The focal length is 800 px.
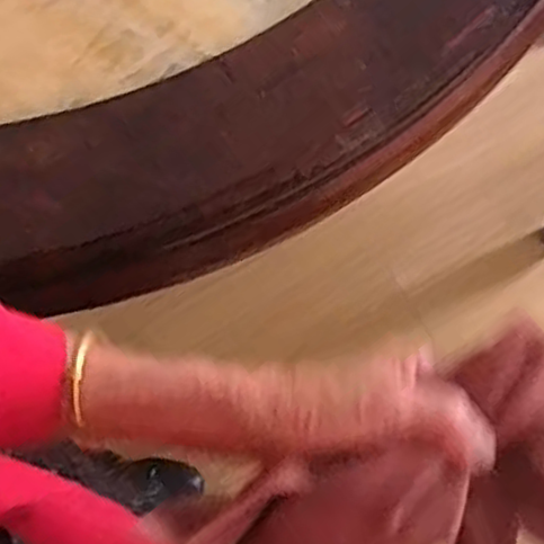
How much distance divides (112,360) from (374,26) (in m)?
0.36

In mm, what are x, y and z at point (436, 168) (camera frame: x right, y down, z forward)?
(284, -181, 1358)

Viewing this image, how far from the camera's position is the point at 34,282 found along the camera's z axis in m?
0.61

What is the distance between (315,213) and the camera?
0.65 meters

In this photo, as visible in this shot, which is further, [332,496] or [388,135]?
[388,135]

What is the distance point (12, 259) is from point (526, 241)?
960mm

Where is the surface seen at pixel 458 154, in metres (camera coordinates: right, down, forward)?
(0.326, -0.206, 1.368)

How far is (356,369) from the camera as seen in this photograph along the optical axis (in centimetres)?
39.0

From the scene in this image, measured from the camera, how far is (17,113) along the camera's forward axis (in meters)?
0.61

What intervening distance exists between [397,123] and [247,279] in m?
0.74

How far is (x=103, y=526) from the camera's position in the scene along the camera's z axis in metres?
0.47

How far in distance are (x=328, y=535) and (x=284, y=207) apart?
0.958 ft

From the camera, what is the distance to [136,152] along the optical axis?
1.951 feet

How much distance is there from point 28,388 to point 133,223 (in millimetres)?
233

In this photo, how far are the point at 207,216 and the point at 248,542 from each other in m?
0.26

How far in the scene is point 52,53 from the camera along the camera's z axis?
0.62 meters

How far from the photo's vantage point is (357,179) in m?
0.65

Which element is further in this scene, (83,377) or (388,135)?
(388,135)

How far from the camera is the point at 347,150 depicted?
60.7 centimetres

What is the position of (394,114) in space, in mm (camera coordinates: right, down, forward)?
(96, -124, 610)
